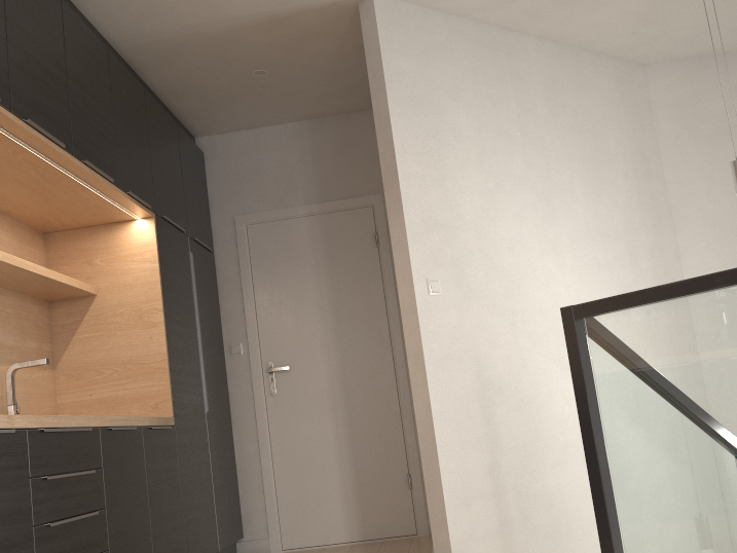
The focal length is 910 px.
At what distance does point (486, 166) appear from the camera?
4.62 metres

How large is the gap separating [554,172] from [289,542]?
2.71 meters

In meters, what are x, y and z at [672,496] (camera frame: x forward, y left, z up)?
(2.94, -0.97, -0.70)

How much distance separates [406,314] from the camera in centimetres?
415

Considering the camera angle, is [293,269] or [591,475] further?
[293,269]

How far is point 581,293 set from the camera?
4.90m

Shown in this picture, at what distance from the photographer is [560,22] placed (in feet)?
16.3

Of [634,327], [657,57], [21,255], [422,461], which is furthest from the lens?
[657,57]

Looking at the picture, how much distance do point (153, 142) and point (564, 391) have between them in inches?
98.7

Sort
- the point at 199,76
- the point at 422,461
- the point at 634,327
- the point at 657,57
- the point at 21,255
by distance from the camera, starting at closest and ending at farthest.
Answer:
the point at 634,327
the point at 422,461
the point at 21,255
the point at 199,76
the point at 657,57

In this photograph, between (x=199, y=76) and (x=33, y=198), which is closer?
(x=33, y=198)

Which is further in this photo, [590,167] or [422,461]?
[590,167]

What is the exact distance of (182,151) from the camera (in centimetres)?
542

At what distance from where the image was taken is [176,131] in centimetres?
534

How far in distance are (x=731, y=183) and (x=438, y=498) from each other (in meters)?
2.97

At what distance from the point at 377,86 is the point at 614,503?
219cm

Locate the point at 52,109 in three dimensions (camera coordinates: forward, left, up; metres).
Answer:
(3.51, 1.23, 0.65)

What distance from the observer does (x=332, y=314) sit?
5.74 m

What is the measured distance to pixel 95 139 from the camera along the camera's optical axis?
3.94 metres

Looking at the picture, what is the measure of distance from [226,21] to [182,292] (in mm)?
1483

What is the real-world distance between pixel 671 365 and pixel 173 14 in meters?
2.77

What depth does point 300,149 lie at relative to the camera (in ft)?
19.5

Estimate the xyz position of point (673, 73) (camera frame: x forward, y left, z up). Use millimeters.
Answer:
(5789, -1917, 1276)
